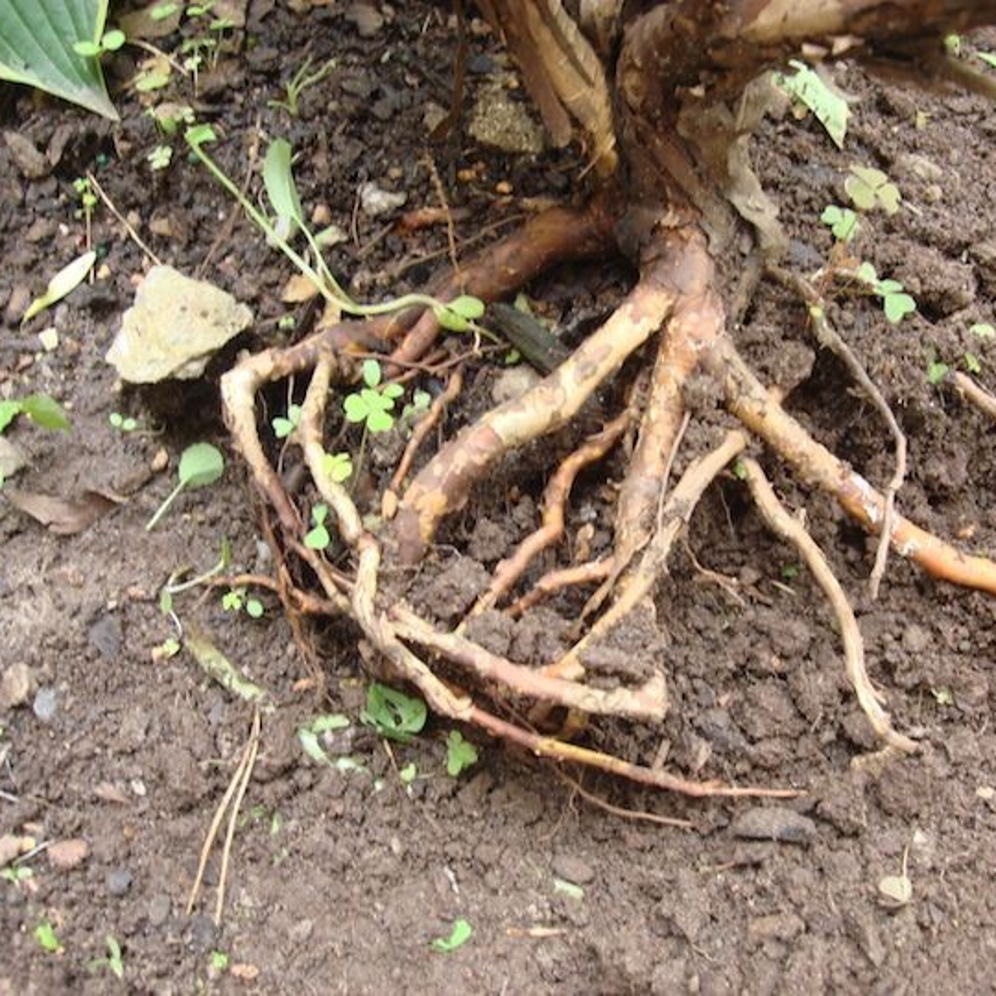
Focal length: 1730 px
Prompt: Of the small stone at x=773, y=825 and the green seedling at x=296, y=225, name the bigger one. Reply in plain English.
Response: Setting the small stone at x=773, y=825 against the green seedling at x=296, y=225, the bigger one is the green seedling.

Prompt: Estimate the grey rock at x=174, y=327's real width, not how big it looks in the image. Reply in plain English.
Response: Edge to edge, the grey rock at x=174, y=327 spans 58 mm.

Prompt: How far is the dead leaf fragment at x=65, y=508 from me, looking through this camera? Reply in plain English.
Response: The camera is separated from the dead leaf fragment at x=65, y=508 by 717 mm.

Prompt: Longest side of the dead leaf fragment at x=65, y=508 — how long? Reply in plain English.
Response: Tip to tip, the dead leaf fragment at x=65, y=508 measures about 48 mm.

